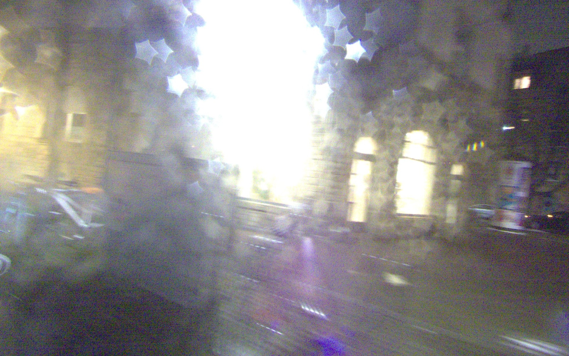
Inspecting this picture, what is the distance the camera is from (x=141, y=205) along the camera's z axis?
11.2ft

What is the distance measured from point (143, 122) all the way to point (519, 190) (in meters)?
18.4

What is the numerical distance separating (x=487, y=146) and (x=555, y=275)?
6.28 metres

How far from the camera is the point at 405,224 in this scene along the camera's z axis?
9.13 m

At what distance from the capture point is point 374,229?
27.4ft

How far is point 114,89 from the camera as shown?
10128 mm

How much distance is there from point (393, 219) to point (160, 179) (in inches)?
282

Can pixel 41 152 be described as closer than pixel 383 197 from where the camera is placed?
No

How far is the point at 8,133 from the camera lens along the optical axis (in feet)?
37.1

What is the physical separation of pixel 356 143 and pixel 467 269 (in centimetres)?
354

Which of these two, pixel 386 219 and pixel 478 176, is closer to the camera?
pixel 386 219

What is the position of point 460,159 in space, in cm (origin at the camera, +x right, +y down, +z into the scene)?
(659, -95, 1106)

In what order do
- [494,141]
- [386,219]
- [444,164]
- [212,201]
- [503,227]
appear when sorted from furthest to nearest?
[503,227], [494,141], [444,164], [386,219], [212,201]

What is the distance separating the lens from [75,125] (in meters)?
12.8

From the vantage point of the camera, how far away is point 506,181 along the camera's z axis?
52.6 feet

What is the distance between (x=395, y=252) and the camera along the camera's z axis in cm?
676

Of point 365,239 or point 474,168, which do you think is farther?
point 474,168

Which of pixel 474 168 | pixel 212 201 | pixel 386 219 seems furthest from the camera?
pixel 474 168

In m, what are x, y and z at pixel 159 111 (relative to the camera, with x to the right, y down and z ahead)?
(-4.14, -2.34, 9.61)

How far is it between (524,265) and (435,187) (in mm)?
3750

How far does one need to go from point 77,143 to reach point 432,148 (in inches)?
502

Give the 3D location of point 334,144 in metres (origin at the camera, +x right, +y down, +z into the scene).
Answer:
(1.17, -0.96, 7.08)

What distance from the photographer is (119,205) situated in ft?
10.4
